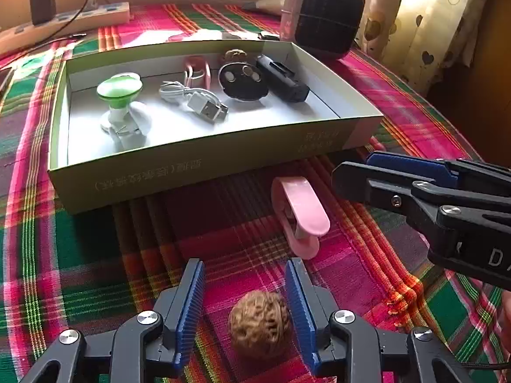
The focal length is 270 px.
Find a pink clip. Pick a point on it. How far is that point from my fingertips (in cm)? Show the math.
Where the fingertips would meet: at (244, 267), depth ~ 13.1 cm
Pink clip: at (294, 201), depth ~ 14.1 cm
Ahead = object depth - fingertip depth = 14.1 - 13.1 = 1.0 cm
Right of the fingertips ~ 2.7 cm
Down from the fingertips ~ -3.3 cm
Total distance = sqrt(ahead**2 + right**2 + down**2) = sqrt(1.0**2 + 2.7**2 + (-3.3)**2) = 4.4 cm
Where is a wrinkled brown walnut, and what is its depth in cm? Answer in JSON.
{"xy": [258, 323], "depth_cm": 9.9}
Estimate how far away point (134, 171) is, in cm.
12.8
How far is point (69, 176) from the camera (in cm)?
10.9
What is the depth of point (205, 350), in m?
0.107
